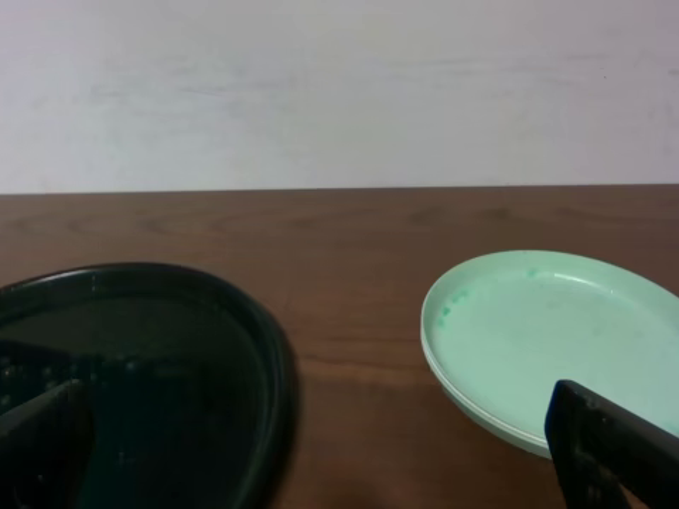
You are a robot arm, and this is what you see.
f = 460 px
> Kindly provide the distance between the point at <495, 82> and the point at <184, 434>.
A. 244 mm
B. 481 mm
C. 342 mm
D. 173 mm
B.
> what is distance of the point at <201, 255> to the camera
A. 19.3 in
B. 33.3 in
A.
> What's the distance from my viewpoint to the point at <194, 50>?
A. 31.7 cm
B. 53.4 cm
B.
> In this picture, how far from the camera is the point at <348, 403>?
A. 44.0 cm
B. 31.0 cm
B.
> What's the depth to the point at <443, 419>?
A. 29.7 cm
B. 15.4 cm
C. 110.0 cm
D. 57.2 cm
A.
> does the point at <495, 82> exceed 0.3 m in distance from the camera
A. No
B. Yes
B.
